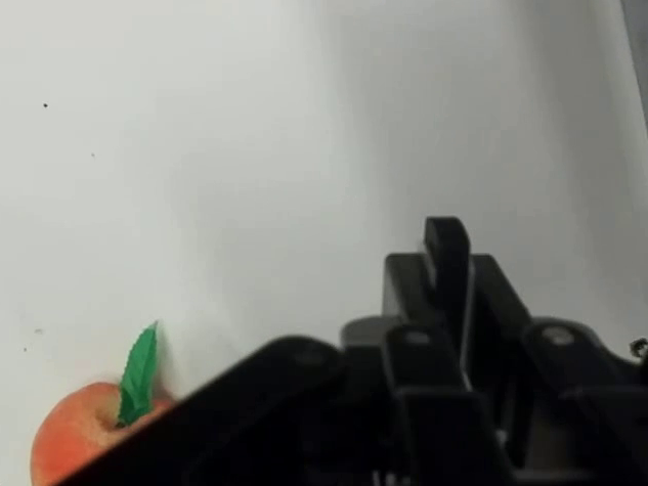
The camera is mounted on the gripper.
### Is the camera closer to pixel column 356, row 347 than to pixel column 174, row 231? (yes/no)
Yes

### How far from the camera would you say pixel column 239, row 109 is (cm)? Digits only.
34.4

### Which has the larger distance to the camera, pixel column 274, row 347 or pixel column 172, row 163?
pixel column 172, row 163

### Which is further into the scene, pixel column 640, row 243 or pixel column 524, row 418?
pixel column 640, row 243

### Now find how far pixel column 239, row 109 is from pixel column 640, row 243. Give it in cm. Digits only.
19.8

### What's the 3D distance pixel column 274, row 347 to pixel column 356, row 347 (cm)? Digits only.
1.8

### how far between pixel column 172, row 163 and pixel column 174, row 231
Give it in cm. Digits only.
3.4

